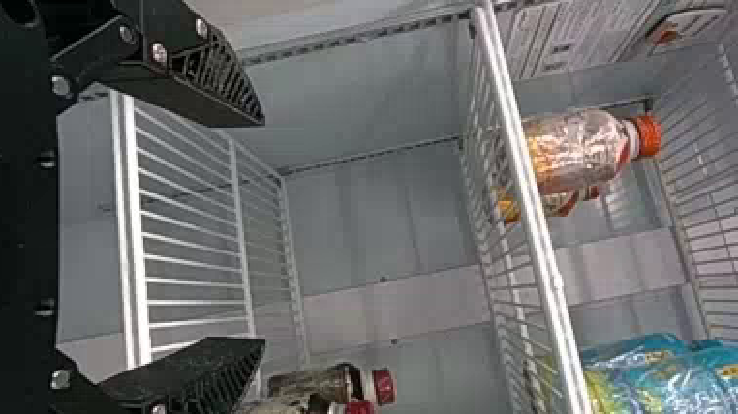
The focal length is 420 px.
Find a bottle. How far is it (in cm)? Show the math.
Location: (584, 144)
Edges: (589, 112), (599, 182)
Apparent size = √((599 − 589)² + (182 − 112)²) = 71 px
Actual size ≈ 5.9 cm
Distance = focal length × actual size ÷ apparent size = 420 × 5.9 ÷ 71 = 34.9 cm
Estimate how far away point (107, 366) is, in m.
0.615
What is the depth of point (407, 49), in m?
0.392
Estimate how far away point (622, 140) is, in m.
0.339
